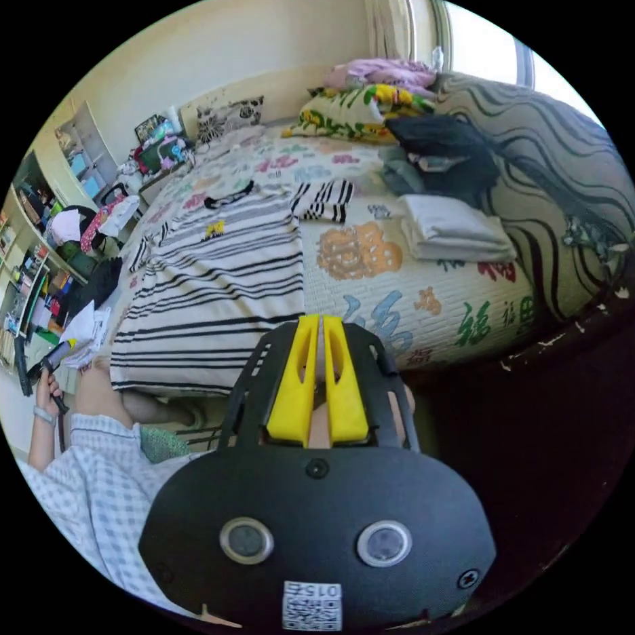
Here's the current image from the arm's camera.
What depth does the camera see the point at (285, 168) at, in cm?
65.5 cm
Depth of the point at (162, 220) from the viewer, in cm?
64.9 cm
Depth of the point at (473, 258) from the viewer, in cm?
35.6 cm
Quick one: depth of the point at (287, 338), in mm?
99 mm
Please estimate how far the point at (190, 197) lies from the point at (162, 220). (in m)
0.166 m
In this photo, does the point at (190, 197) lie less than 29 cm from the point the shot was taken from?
No
